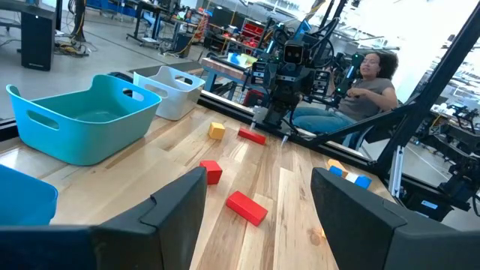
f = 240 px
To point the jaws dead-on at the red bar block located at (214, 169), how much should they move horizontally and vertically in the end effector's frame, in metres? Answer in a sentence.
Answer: In the end effector's frame, pointing the fingers straight at the red bar block located at (214, 169) calls for a shift of 0.056 metres left and 0.132 metres down.
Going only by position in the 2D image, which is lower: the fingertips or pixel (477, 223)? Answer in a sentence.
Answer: In the 2D image, pixel (477, 223) appears lower than the fingertips.
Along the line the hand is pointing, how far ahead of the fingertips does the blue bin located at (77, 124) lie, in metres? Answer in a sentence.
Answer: Depth-wise, along the approach, the blue bin located at (77, 124) lies in front of the fingers by 0.187 metres.
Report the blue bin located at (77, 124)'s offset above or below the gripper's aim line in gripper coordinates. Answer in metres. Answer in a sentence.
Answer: The TCP, moving up or down in the gripper's frame to center on the blue bin located at (77, 124), needs to go 0.031 metres down.
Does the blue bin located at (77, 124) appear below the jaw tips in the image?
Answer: No.
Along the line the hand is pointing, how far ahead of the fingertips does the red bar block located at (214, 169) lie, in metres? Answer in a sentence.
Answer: Depth-wise, along the approach, the red bar block located at (214, 169) lies in front of the fingers by 0.262 metres.
